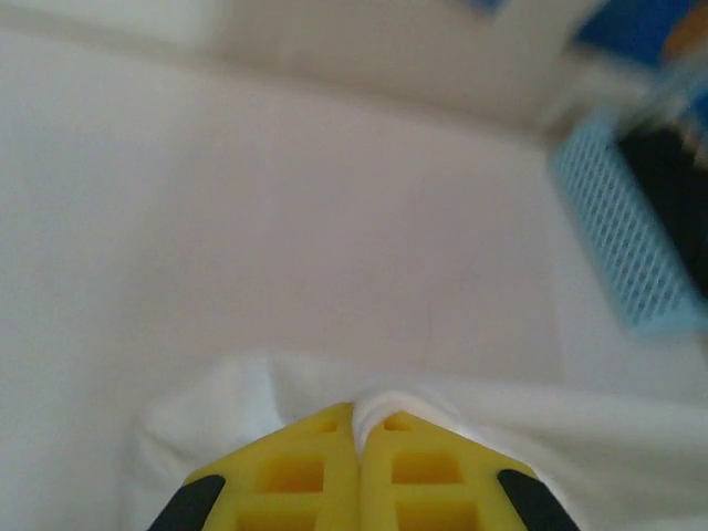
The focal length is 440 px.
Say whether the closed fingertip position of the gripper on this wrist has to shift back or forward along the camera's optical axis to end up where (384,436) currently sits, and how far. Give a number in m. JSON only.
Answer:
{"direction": "back", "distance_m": 0.018}

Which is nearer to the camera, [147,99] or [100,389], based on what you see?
[100,389]

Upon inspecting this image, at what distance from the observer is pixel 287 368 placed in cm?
29.2

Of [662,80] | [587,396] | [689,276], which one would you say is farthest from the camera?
[662,80]

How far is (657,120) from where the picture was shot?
609mm

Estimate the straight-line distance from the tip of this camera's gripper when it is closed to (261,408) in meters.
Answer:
0.196

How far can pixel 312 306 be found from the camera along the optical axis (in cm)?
32.4

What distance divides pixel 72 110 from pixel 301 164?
174 millimetres

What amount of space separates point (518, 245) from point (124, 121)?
1.322 feet

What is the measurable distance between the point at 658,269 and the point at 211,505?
55.6cm

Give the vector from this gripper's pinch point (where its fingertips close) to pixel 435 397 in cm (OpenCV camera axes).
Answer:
(6.1, 6.8, 24.4)

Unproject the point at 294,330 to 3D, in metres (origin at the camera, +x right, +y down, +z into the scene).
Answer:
(-0.042, 0.046, 0.308)

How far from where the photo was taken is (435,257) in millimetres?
414

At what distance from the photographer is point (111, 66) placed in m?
0.335

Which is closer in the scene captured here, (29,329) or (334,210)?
(29,329)

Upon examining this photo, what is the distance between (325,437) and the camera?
0.076m

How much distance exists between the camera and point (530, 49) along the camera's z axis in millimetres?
513

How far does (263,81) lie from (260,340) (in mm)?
256

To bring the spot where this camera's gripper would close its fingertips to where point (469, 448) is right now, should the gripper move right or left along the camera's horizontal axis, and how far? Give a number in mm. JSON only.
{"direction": "right", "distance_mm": 17}

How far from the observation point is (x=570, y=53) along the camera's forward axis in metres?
0.543

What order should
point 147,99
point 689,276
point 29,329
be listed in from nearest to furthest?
point 29,329, point 147,99, point 689,276

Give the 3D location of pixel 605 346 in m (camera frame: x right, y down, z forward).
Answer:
(0.280, 0.091, 0.481)

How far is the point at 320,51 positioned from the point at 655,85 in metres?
0.541

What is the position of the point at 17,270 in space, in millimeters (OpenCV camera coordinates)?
(-190, 3, 242)

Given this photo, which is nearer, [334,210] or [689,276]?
[334,210]

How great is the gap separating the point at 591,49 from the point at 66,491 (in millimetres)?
676

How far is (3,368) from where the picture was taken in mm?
219
